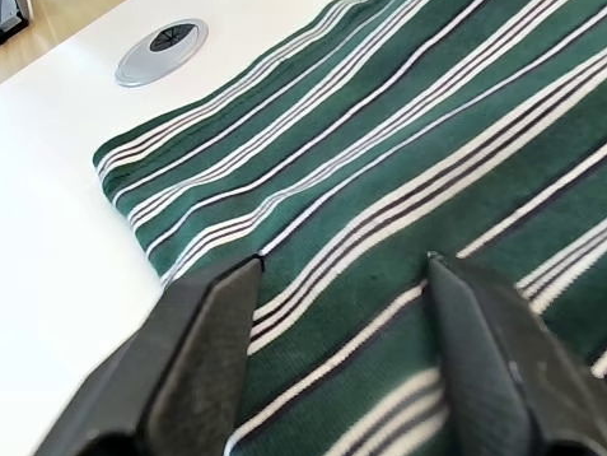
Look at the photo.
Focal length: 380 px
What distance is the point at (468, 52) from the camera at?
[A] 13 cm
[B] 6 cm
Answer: [A] 13 cm
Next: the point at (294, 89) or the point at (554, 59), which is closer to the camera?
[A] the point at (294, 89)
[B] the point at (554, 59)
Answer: [B] the point at (554, 59)
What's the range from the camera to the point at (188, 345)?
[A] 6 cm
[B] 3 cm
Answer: [A] 6 cm
